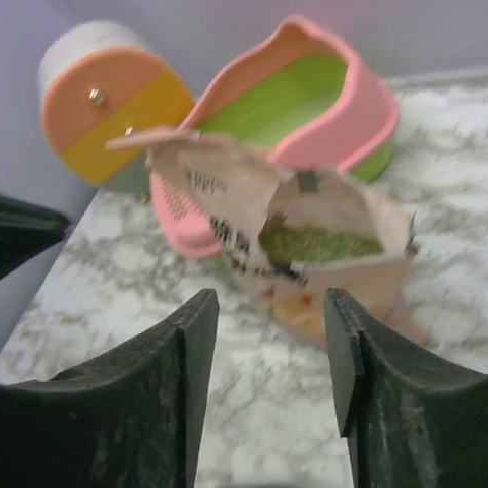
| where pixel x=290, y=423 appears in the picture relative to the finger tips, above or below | below |
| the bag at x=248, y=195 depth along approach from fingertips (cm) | 14.0 |
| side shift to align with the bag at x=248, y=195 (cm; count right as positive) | -2.2 |
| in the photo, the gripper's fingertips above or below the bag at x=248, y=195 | below |
